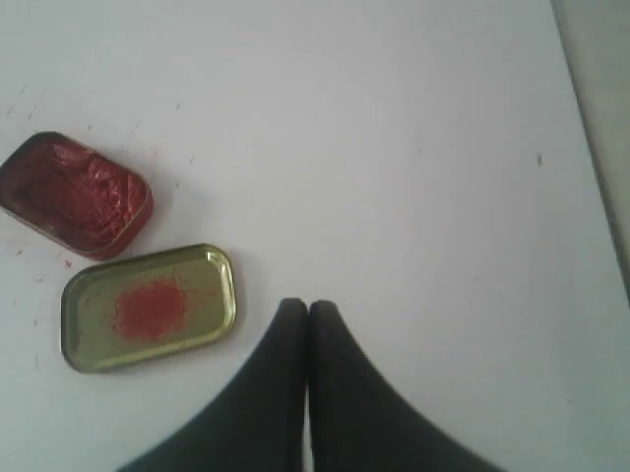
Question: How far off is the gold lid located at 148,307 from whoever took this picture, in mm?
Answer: 392 millimetres

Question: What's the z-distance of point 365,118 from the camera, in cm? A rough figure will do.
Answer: 48 centimetres

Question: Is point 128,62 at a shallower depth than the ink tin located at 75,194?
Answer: No

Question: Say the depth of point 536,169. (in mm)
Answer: 460 millimetres

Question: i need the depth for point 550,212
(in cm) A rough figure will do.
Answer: 44 centimetres

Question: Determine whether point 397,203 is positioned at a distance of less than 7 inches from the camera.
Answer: No

